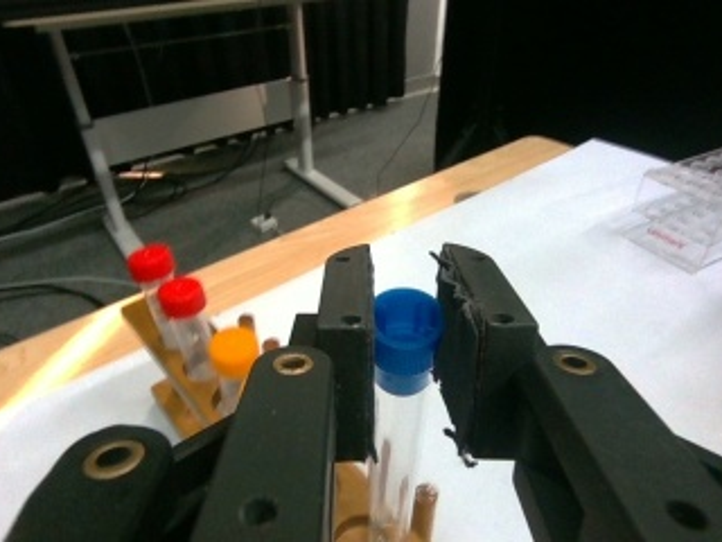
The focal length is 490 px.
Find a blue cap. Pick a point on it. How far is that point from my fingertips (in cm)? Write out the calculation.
Where the fingertips would meet: at (400, 304), depth ≈ 11.4 cm
Blue cap: at (407, 308), depth ≈ 9.8 cm
Forward = object depth − fingertip depth = 9.8 − 11.4 = -1.6 cm
Right of the fingertips ≈ 0.0 cm
Down from the fingertips ≈ 0.0 cm
Total distance = √(forward² + right² + down²) = √((-1.6)² + 0.0² + 0.0²) = 1.6 cm
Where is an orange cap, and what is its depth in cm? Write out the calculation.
Position in the image: (233, 344)
Opposite edges: (233, 328), (233, 378)
Size in pixels = 378 − 328 = 50 px
True size ≈ 2.1 cm
Depth = focal length × true size / size in pixels = 490 × 2.1 / 50 = 20.6 cm
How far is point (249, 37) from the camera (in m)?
2.055
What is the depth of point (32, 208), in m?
1.843
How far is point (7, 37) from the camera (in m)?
1.648
